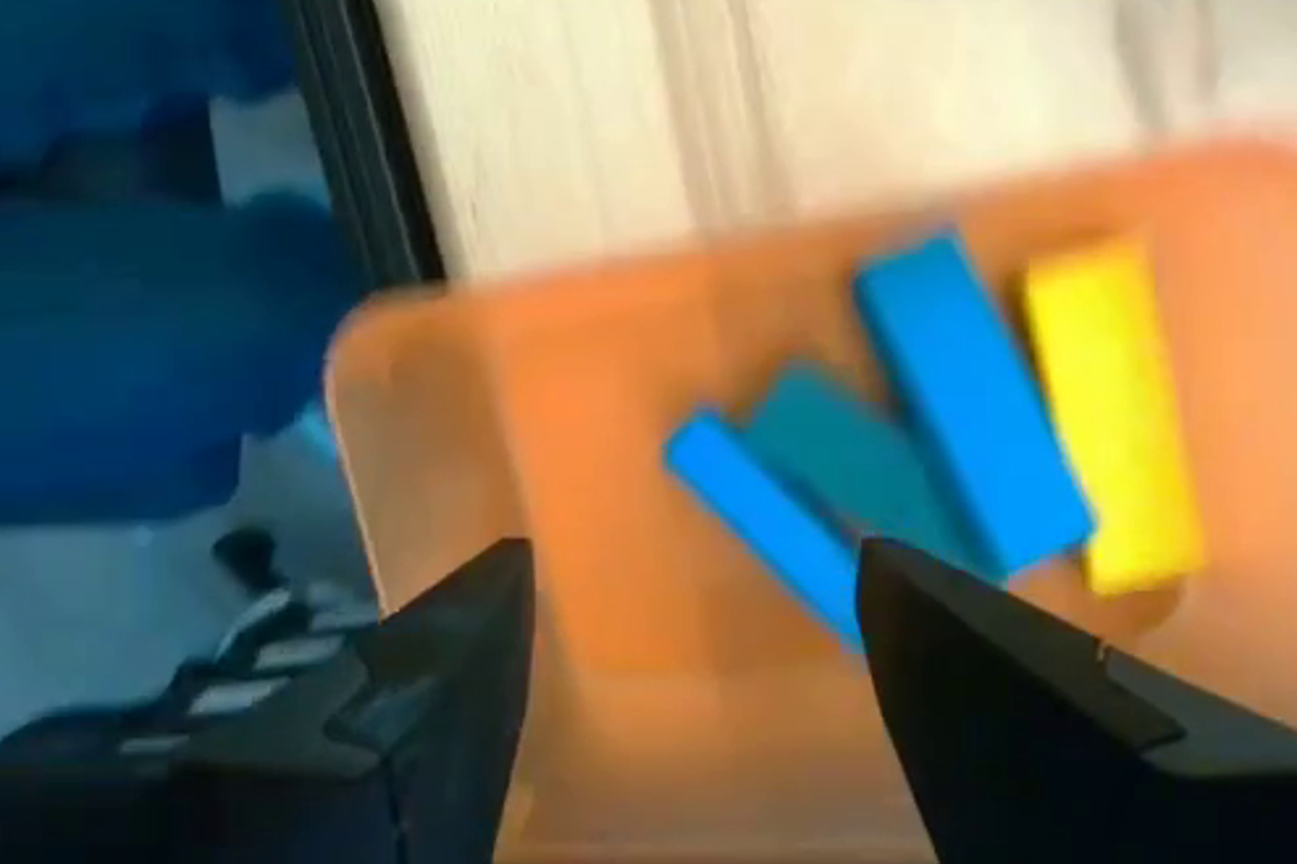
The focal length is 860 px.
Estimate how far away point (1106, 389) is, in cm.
18.9
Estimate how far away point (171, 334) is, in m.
0.597
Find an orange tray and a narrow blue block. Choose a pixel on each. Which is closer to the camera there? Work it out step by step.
Orange tray: pixel (710, 762), depth ≈ 24.9 cm
Narrow blue block: pixel (954, 363), depth ≈ 18.2 cm
Compare the depths: 18.2 < 24.9
Closer to the camera: narrow blue block
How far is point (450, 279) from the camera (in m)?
0.237
